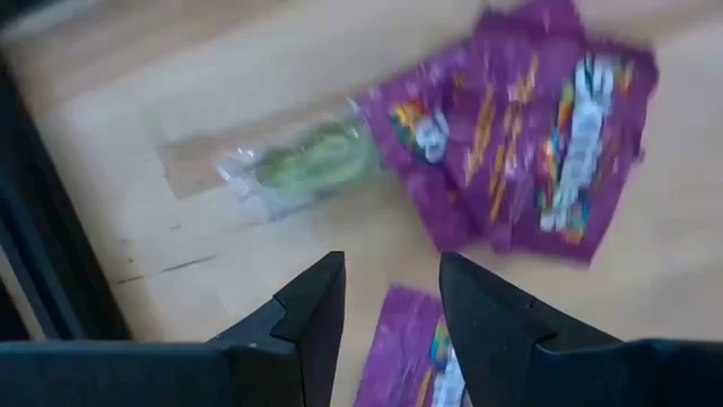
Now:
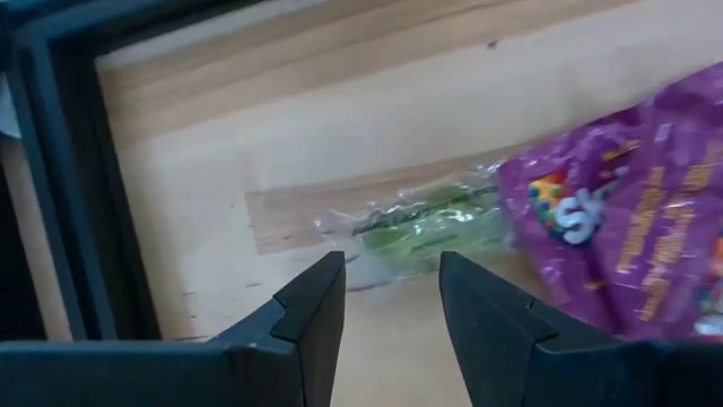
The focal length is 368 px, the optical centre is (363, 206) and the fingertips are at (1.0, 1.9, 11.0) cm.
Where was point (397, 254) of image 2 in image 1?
[287, 186]
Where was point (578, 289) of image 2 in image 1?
[441, 203]
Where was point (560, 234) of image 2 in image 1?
[421, 154]
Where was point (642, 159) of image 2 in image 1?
[478, 82]
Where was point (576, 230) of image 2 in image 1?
[434, 149]
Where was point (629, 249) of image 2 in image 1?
[476, 161]
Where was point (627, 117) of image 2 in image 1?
[469, 44]
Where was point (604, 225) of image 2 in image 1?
[454, 143]
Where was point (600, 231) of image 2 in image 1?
[451, 149]
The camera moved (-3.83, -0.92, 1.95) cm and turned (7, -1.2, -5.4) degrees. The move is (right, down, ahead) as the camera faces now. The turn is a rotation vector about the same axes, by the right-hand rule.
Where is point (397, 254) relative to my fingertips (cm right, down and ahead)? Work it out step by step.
Same point in image 1: (287, 186)
Lens distortion: small
Corrected for the turn = (287, 186) rotated by (-7, 1.2, 5.4) degrees = (295, 224)
Disparity in x = 295 − 397 = -102 px
Pixels from centre = 295 − 363 = -68 px
Depth = (focal length × move right − pixels from centre × move ahead) / disparity = (368 × (-3.83) − (-68) × 1.95) / (-102) = (-1409.44 − (-132.6)) / (-102) = -1276.84 / (-102) = 12.5 cm
Right of the camera = (x − centre x) × depth / focal length = (397 − 363) × 12.5 / 368 = 1.2 cm
Down from the camera = (y − centre y) × depth / focal length = (254 − 206) × 12.5 / 368 = 1.6 cm
Offset = (right, down, depth) − fingertips = (1.2, 1.6, 12.5) − (1.0, 1.9, 11.0) = (0.2, -0.3, 1.5) cm
If I closed now, would that point be between the fingertips? no
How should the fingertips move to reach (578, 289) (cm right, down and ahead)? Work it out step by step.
Same point in image 1: (441, 203)
Lens distortion: small
Corrected for the turn = (441, 203) rotated by (-7, 1.2, 5.4) degrees = (448, 256)
Disparity in x = 448 − 578 = -130 px
Pixels from centre = 448 − 363 = 85 px
Depth = (focal length × move right − pixels from centre × move ahead) / disparity = (368 × (-3.83) − 85 × 1.95) / (-130) = (-1409.44 − 165.75) / (-130) = -1575.19 / (-130) = 12.1 cm
Right of the camera = (x − centre x) × depth / focal length = (578 − 363) × 12.1 / 368 = 7.1 cm
Down from the camera = (y − centre y) × depth / focal length = (289 − 206) × 12.1 / 368 = 2.7 cm
Offset = (right, down, depth) − fingertips = (7.1, 2.7, 12.1) − (1.0, 1.9, 11.0) = (6.1, 0.8, 1.1) cm
If I closed now, would that point be between the fingertips? no
